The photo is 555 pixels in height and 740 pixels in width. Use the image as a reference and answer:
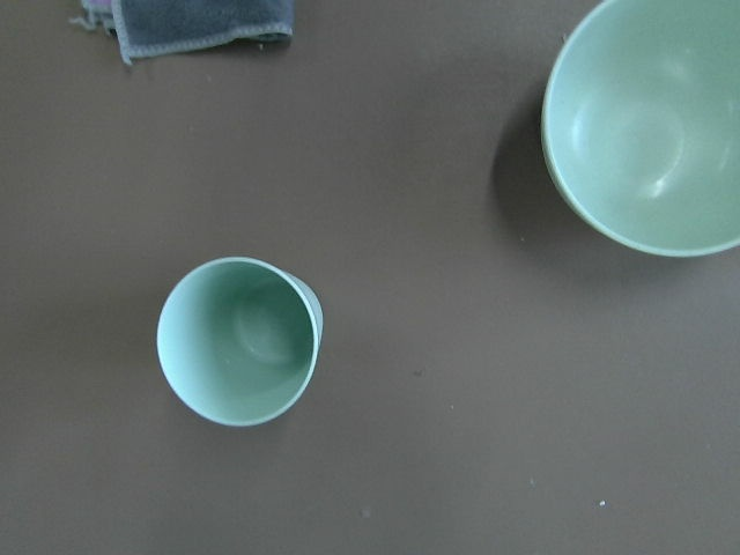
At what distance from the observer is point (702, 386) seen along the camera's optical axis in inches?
12.54

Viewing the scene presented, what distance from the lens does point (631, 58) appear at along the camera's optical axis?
28.4 centimetres

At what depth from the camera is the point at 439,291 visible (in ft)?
1.063

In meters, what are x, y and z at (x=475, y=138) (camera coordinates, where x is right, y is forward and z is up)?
(0.062, 0.318, 0.082)

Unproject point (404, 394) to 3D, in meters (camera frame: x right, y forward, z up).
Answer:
(0.020, 0.330, -0.073)

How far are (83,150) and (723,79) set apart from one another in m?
0.368

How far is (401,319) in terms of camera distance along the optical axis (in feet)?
1.070

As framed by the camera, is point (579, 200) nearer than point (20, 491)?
Yes

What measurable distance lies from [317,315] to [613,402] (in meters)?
0.186

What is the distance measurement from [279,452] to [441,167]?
0.668ft

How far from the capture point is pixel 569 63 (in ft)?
0.885

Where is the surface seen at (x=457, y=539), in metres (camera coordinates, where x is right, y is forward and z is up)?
(0.053, 0.333, -0.164)

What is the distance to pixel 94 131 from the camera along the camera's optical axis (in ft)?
1.089

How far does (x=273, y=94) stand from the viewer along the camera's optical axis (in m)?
0.324

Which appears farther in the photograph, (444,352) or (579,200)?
(444,352)

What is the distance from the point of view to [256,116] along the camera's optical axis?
0.325m

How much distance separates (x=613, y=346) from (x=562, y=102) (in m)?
0.146

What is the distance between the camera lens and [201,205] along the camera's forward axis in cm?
33.0

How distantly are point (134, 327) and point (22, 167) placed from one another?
12.4 centimetres

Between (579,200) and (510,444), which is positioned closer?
(579,200)

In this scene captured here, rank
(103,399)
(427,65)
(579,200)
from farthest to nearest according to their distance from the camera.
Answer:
(103,399) > (427,65) > (579,200)

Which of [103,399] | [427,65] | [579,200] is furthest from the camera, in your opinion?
[103,399]

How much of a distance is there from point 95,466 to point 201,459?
70mm
